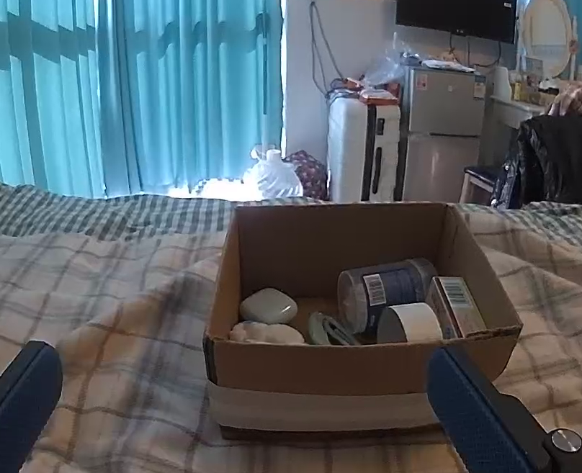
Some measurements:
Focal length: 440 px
<question>Less than 100cm from the camera: is that where the fridge near (441, 134) is?
a. No
b. Yes</question>
<answer>a</answer>
<question>Can you measure the white tape roll near (407, 321) to the open cardboard box near (353, 367)?
a. 2.0cm
b. 3.7cm
c. 1.0cm
d. 7.1cm</question>
<answer>d</answer>
<question>Estimate the distance between the camera and the small carton near (457, 305).
a. 21.0cm
b. 57.1cm
c. 34.6cm</question>
<answer>c</answer>
<question>Quick one: the white earbud case near (268, 305) nearer the lens than the open cardboard box near (353, 367)?
a. Yes
b. No</question>
<answer>b</answer>
